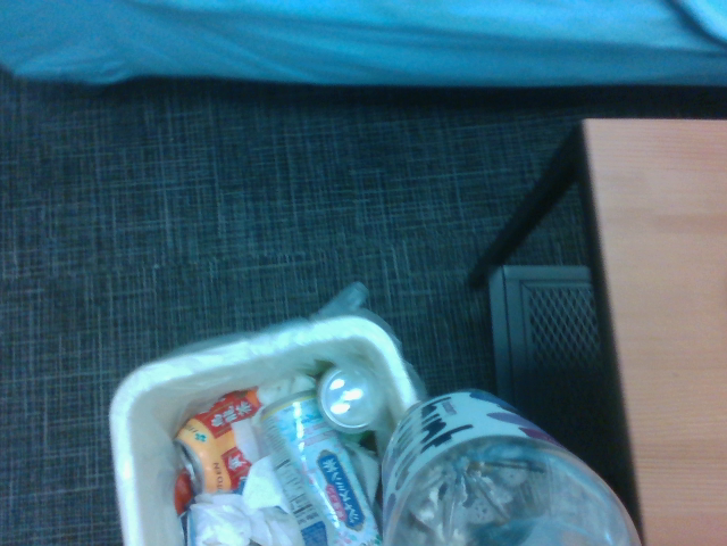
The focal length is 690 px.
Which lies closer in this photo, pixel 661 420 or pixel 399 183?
pixel 661 420

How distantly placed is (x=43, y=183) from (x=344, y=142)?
1.263ft

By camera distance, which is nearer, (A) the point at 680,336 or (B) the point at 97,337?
(A) the point at 680,336

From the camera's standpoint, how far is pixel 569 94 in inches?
37.04

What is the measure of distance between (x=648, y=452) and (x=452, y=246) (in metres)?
0.479

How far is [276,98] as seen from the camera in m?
0.921

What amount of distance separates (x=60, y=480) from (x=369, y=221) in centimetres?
47.5

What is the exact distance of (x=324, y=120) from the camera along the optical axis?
917 mm

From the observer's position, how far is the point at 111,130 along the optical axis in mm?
898

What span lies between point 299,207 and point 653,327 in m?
0.527

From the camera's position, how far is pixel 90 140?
0.894 meters

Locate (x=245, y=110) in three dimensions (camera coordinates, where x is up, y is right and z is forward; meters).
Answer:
(0.205, -0.158, 0.913)

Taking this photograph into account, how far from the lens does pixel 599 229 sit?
1.514 ft

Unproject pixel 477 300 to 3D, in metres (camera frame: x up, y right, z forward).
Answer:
(-0.044, 0.142, 0.870)

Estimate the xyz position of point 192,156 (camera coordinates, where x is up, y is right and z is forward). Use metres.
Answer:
(0.142, -0.224, 0.896)

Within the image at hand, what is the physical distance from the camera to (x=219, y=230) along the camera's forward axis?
874 millimetres

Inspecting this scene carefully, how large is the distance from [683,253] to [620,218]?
0.046 metres

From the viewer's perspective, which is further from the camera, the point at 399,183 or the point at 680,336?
the point at 399,183

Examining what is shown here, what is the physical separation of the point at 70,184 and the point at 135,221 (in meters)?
0.096

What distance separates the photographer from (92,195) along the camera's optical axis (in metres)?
0.878

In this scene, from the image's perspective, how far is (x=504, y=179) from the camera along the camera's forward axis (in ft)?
2.986
